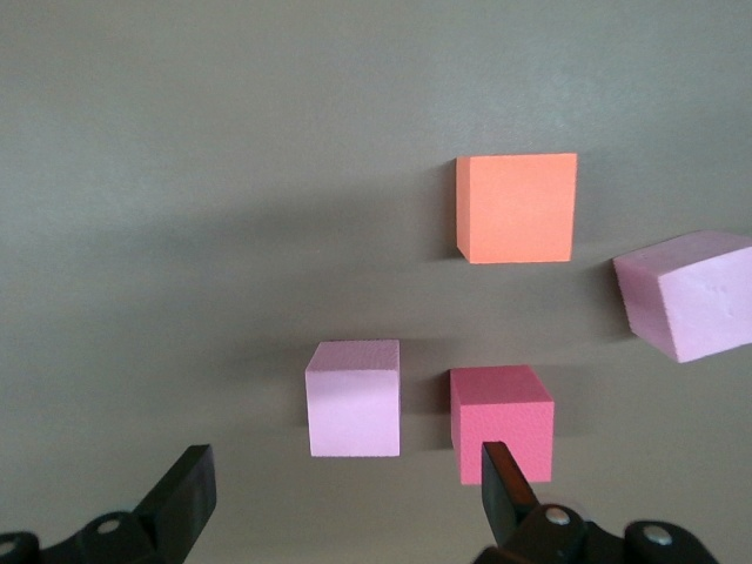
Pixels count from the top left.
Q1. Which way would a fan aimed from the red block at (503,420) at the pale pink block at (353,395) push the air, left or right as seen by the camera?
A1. Left.

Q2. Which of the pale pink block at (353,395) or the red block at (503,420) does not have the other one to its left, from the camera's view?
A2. The pale pink block.

